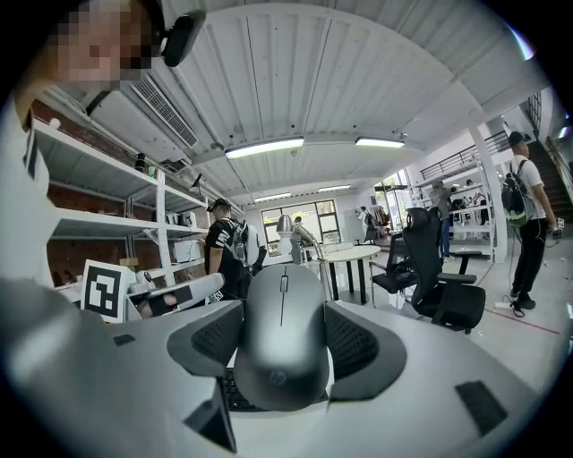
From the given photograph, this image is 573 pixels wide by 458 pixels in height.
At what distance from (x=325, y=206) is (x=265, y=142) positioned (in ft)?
12.39

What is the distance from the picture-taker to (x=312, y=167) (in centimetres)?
337.2

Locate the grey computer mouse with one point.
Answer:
[280, 336]

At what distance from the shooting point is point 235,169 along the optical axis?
269.8 cm

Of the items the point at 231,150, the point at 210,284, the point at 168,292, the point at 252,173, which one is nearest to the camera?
the point at 168,292

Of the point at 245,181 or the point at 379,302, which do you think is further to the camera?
the point at 245,181

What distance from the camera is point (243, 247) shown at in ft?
4.35

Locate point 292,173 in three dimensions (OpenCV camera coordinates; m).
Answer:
(0.214, -1.647, 3.506)

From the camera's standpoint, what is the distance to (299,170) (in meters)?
3.41

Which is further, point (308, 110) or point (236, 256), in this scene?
point (308, 110)

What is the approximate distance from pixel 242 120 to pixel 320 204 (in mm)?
4004

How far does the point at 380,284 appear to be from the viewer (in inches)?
48.33

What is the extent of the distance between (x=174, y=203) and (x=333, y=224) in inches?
191.41

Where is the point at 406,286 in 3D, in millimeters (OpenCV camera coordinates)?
(1215, 532, 1035)

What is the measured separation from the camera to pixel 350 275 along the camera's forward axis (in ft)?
6.60

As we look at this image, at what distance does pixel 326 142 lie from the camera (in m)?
2.11

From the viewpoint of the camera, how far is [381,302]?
1489mm

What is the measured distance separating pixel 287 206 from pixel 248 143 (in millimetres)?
3037
